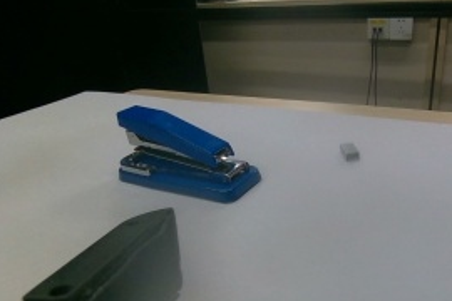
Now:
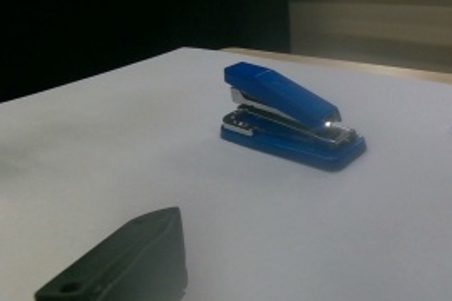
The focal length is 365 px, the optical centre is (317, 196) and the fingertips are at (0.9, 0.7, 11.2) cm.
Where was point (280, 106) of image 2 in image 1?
[174, 145]
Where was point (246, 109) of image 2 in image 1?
[144, 150]
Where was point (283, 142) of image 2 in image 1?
[180, 179]
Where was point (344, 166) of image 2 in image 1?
[239, 196]
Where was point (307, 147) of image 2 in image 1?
[203, 182]
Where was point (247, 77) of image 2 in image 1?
[141, 120]
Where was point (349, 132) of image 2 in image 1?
[242, 165]
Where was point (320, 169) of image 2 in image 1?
[216, 202]
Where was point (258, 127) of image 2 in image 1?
[156, 167]
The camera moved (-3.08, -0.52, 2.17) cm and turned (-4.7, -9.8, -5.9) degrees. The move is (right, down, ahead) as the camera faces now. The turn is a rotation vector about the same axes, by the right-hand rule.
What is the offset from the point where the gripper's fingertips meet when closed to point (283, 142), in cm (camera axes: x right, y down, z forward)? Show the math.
In image 1: (180, 179)
Lens distortion: small
Corrected for the turn = (180, 179) rotated by (4.7, 9.8, 5.9) degrees = (250, 140)
Disparity in x = 250 - 283 = -33 px
Pixels from centre = 250 - 317 = -67 px
Depth = (focal length * move right - pixels from centre * move ahead) / disparity = (365 * (-3.08) - (-67) * 2.17) / (-33) = (-1124.2 - (-145.39)) / (-33) = -978.81 / (-33) = 29.7 cm
Right of the camera = (x - centre x) * depth / focal length = (283 - 317) * 29.7 / 365 = -2.8 cm
Down from the camera = (y - centre y) * depth / focal length = (142 - 196) * 29.7 / 365 = -4.4 cm
Offset = (right, down, depth) - fingertips = (-2.8, -4.4, 29.7) - (0.9, 0.7, 11.2) = (-3.7, -5.1, 18.5) cm
If I closed now, would that point be between the fingertips? no
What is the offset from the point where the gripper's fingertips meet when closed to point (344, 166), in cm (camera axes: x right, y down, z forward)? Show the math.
In image 1: (239, 196)
Lens distortion: small
Corrected for the turn = (239, 196) rotated by (4.7, 9.8, 5.9) degrees = (304, 162)
Disparity in x = 304 - 344 = -40 px
Pixels from centre = 304 - 317 = -13 px
Depth = (focal length * move right - pixels from centre * move ahead) / disparity = (365 * (-3.08) - (-13) * 2.17) / (-40) = (-1124.2 - (-28.21)) / (-40) = -1095.99 / (-40) = 27.4 cm
Right of the camera = (x - centre x) * depth / focal length = (344 - 317) * 27.4 / 365 = 2.0 cm
Down from the camera = (y - centre y) * depth / focal length = (166 - 196) * 27.4 / 365 = -2.3 cm
Offset = (right, down, depth) - fingertips = (2.0, -2.3, 27.4) - (0.9, 0.7, 11.2) = (1.1, -3.0, 16.2) cm
If I closed now, would that point be between the fingertips? no
